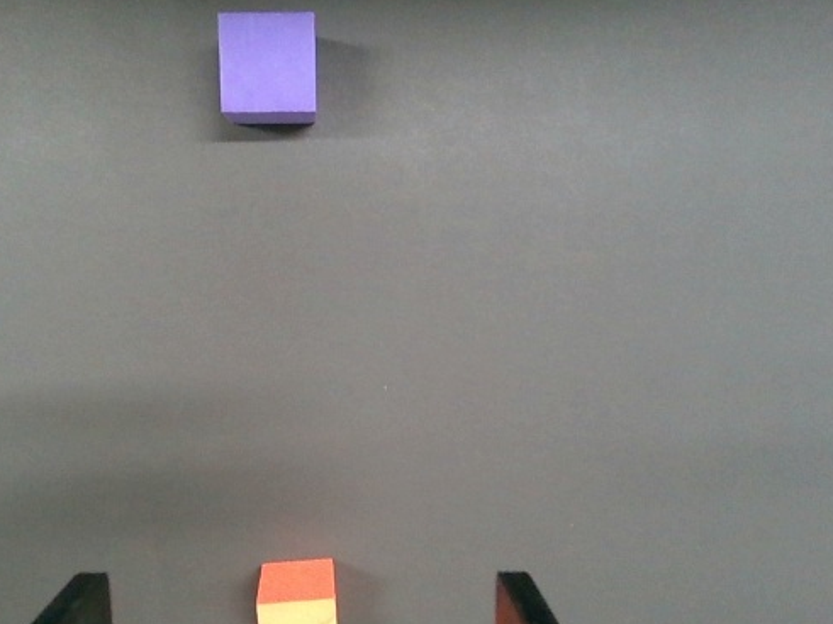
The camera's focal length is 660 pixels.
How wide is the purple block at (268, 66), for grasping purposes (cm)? 6.2 centimetres.
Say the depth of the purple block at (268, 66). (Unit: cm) 42.0 centimetres.
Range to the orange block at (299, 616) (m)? 0.510 metres.
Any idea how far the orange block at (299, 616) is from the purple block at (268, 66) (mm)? 398 millimetres.
